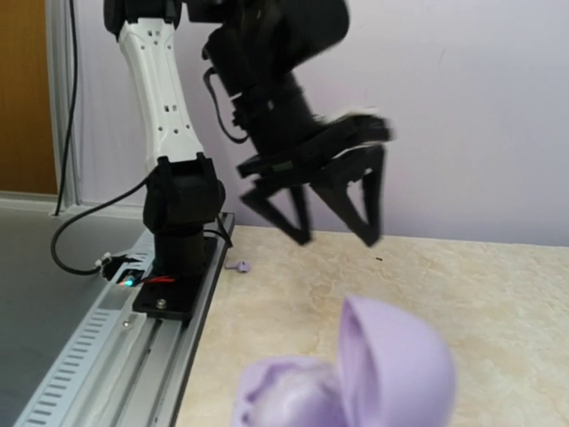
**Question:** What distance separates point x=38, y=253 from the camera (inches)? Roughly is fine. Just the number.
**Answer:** 23

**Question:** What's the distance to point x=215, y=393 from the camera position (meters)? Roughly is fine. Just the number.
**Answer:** 0.39

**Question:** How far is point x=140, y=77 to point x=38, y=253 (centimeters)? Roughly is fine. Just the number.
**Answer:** 29

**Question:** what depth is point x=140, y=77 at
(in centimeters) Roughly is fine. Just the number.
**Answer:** 51

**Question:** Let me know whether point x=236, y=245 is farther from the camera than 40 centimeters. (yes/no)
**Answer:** Yes

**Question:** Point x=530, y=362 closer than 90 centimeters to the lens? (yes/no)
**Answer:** Yes

